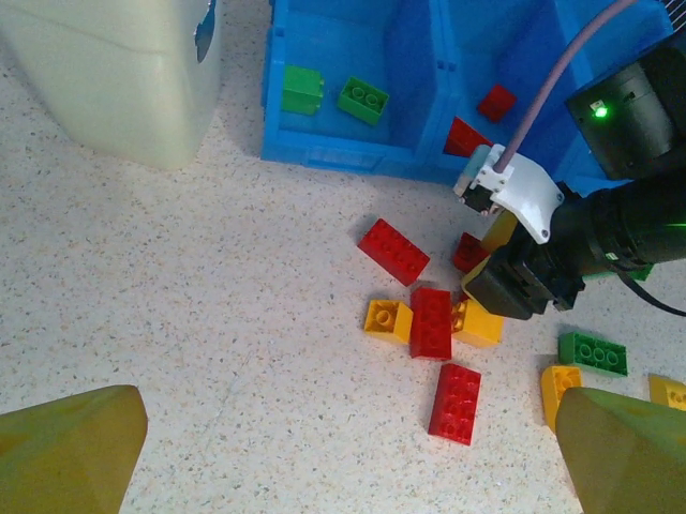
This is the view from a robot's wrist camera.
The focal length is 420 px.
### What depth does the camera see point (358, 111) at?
446 mm

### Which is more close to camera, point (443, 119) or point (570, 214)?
point (570, 214)

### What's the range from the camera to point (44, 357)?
314 mm

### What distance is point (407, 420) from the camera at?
366 mm

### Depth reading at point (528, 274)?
302 mm

